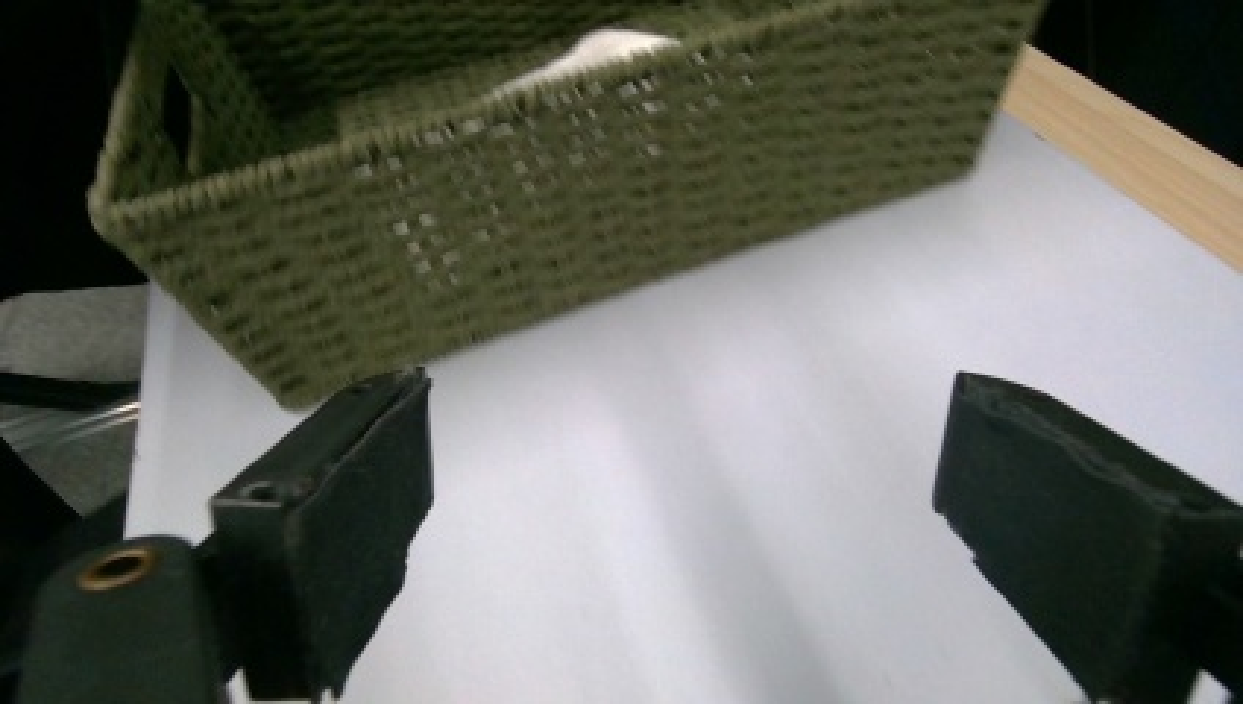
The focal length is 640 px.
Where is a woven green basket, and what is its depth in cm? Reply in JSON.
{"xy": [382, 212], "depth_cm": 23.8}
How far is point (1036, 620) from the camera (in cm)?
7.8
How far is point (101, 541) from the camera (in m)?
0.30
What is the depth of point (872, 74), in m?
0.27
